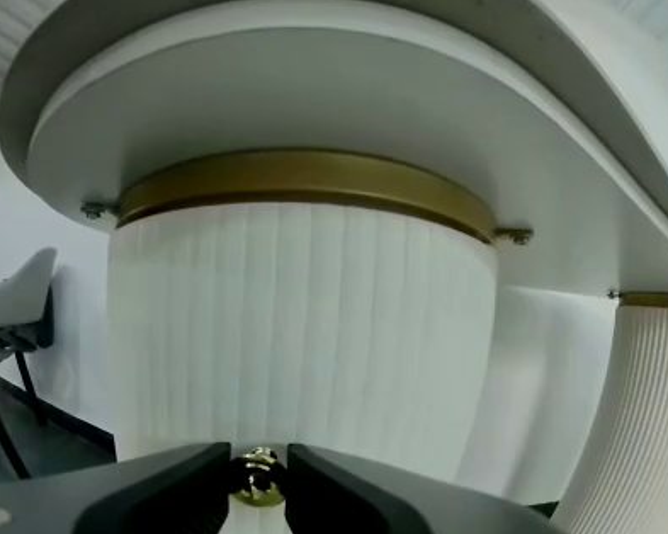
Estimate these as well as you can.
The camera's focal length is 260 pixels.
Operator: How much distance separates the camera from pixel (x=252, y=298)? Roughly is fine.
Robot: 10 centimeters
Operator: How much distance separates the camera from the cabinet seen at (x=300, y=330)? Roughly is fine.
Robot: 10 centimeters
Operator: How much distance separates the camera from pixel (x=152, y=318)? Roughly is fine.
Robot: 9 centimeters
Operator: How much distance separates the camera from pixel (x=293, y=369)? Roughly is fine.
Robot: 10 centimeters
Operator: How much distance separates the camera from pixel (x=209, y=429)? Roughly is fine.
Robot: 9 centimeters
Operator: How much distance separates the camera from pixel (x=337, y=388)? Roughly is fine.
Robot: 10 centimeters
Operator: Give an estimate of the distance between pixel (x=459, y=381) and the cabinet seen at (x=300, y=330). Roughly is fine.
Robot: 8 centimeters
